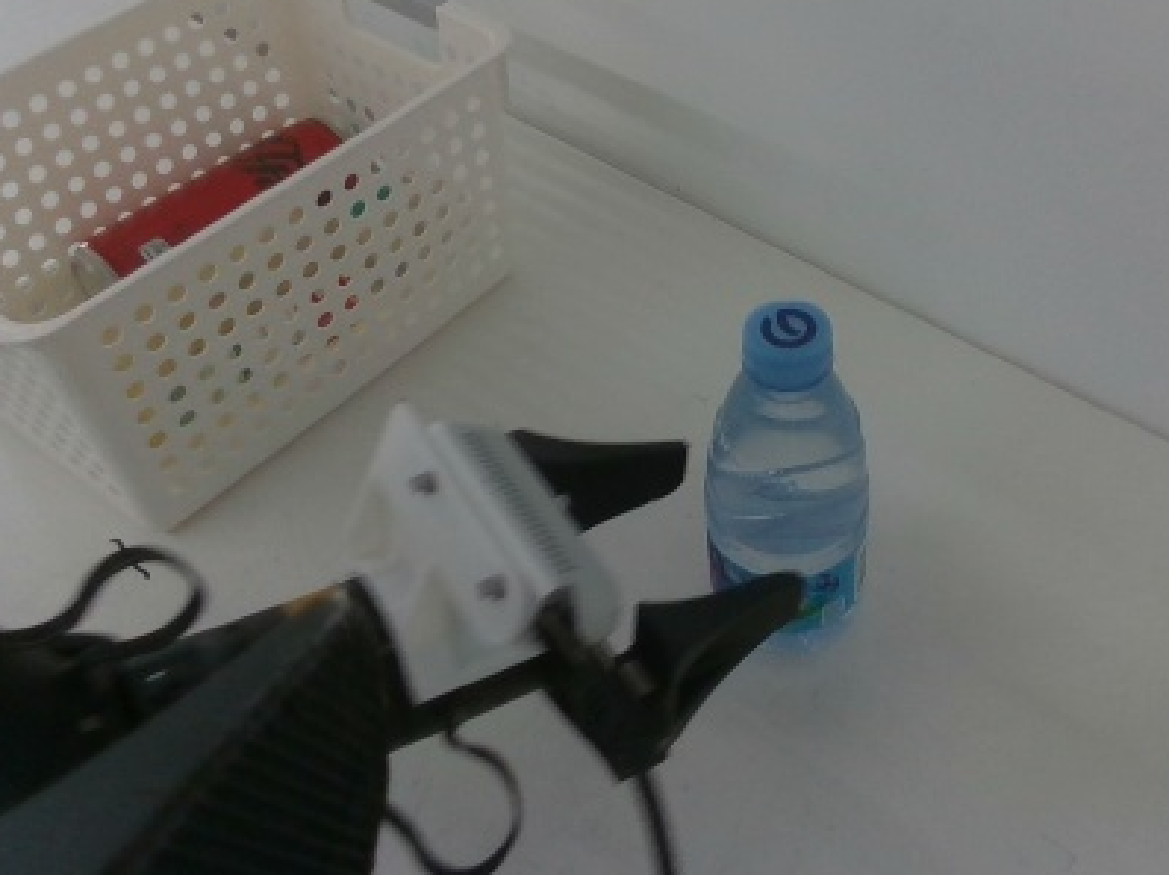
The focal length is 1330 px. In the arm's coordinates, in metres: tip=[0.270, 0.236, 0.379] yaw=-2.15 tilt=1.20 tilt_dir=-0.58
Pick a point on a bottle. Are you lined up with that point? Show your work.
Bottle: at (790, 475)
Spot straight below the gripper: below the picture
Offset right in the picture ≈ 0.016 m
Offset up in the picture ≈ 0.253 m
Picture right, in the arm's axes = (cos(yaw), sin(yaw)) = (cos(-2.15), sin(-2.15)) = (-0.547, -0.837)
Picture up, in the arm's axes = (-sin(yaw), cos(yaw)) = (0.837, -0.547)
Move = offset right * picture right + offset up * picture up = 0.016 * (-0.547, -0.837) + 0.253 * (0.837, -0.547) = (0.203, -0.152) m
New position = tip + move = (0.270, 0.236) + (0.203, -0.152) = (0.473, 0.084) m
Distance to move = sqrt(0.203^2 + (-0.152)^2) = 0.254 m
Lined up (within 0.02 m)? 0.254 >= 0.02, so no
